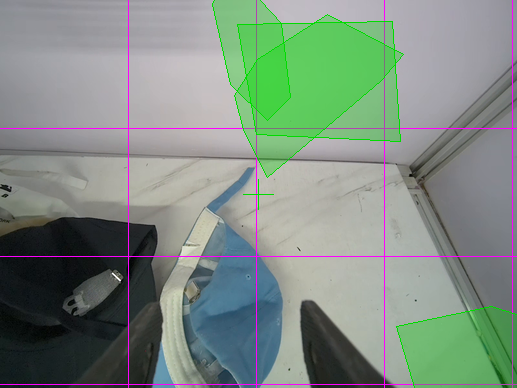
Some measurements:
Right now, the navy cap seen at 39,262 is 31.4 cm from the gripper tips.
